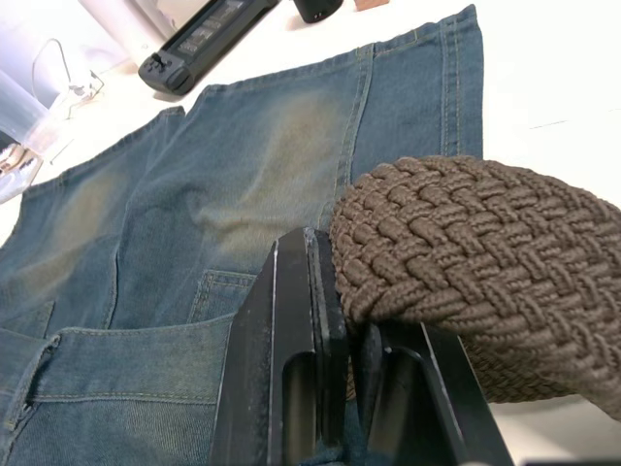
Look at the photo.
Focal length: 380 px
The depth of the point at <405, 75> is 0.261 m.
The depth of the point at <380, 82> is 0.273 m.
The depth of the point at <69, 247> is 0.375 m.
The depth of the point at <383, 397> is 0.062 m.
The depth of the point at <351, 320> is 0.062 m.
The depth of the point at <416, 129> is 0.226 m.
